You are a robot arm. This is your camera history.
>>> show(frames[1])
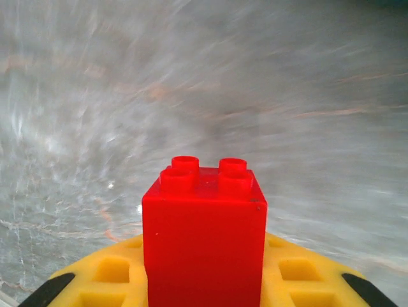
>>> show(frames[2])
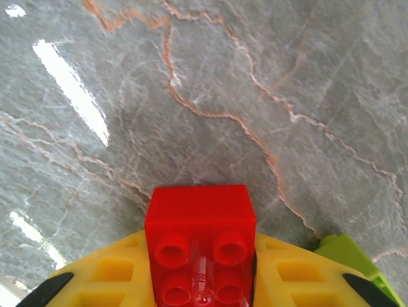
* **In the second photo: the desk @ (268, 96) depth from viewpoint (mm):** 78
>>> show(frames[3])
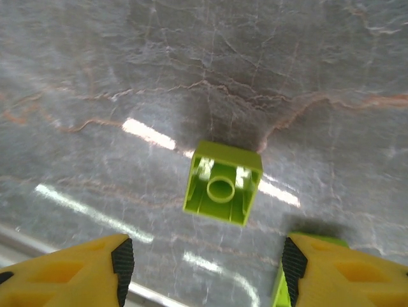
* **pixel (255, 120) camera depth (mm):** 124
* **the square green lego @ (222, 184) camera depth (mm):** 121
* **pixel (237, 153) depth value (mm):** 121
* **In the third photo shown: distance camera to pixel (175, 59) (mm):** 119
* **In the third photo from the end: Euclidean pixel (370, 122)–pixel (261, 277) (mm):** 126
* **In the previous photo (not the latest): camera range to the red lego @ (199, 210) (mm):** 72
